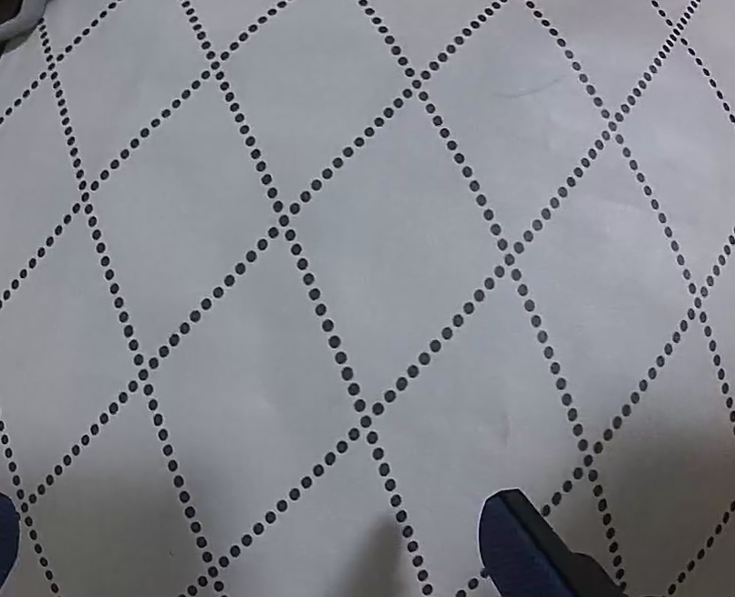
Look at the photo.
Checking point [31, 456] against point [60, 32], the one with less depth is point [31, 456].
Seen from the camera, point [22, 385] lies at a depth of 0.16m.
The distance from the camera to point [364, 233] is 0.16m.
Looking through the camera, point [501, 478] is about 0.15m away.
